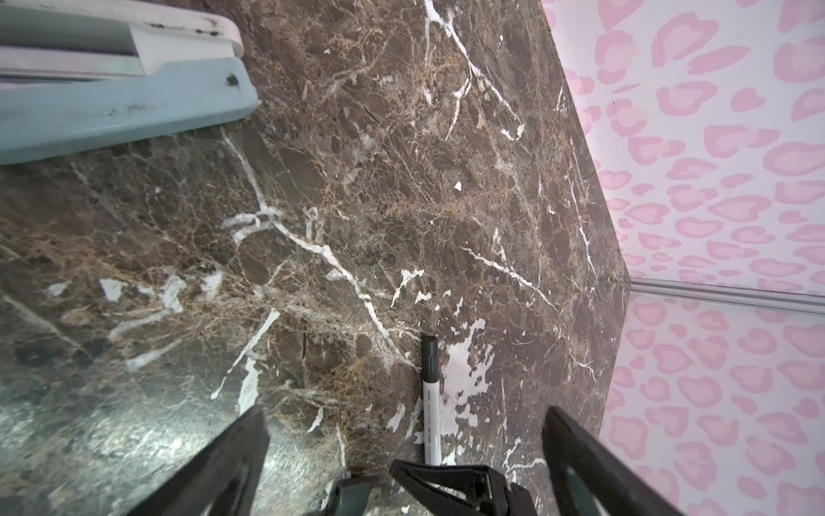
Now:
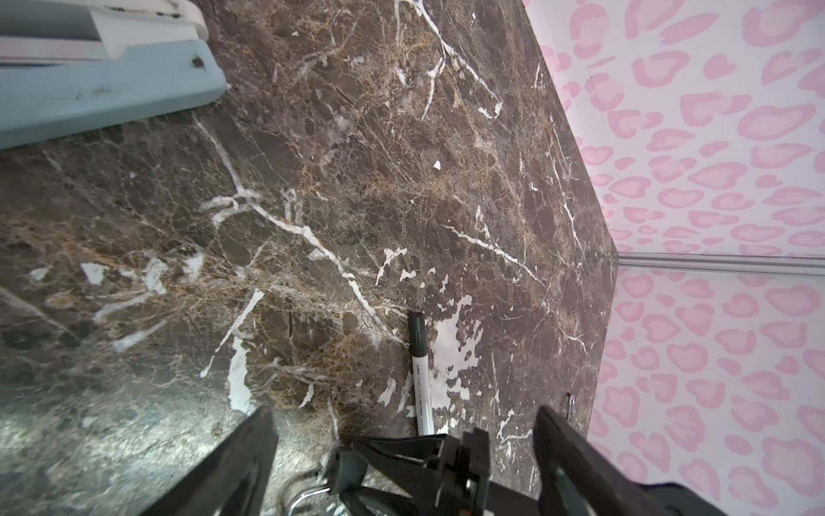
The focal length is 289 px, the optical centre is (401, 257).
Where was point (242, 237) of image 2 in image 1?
[261, 255]
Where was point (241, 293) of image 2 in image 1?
[257, 312]
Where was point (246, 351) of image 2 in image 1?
[259, 373]
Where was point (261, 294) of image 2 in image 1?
[276, 314]
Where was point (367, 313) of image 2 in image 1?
[381, 335]
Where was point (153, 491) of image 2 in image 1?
out of view
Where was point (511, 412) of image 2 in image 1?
[518, 440]
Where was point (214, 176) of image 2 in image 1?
[238, 192]
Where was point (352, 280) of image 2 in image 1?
[368, 301]
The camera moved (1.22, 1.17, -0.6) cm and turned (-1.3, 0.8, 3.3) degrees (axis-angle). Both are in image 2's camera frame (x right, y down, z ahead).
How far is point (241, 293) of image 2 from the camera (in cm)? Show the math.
Match in image 1: (257, 312)
Lens distortion: small
Without the rotation = (257, 312) rotated by (1.3, -0.8, -3.3) degrees = (256, 314)
Parallax in y = 314 - 293 = 21 px
Pixels from centre = 314 - 257 = 57 px
Depth = (focal length * move down - pixels from centre * move ahead) / parallax = (289 * 1.17 - 57 * (-0.6)) / 21 = (338.13 - (-34.2)) / 21 = 372.33 / 21 = 17.7 cm
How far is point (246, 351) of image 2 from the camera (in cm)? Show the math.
Match in image 1: (259, 373)
Lens distortion: small
Without the rotation = (259, 373) rotated by (1.3, -0.8, -3.3) degrees = (262, 374)
Parallax in y = 374 - 351 = 23 px
Pixels from centre = 374 - 257 = 117 px
Depth = (focal length * move down - pixels from centre * move ahead) / parallax = (289 * 1.17 - 117 * (-0.6)) / 23 = (338.13 - (-70.2)) / 23 = 408.33 / 23 = 17.8 cm
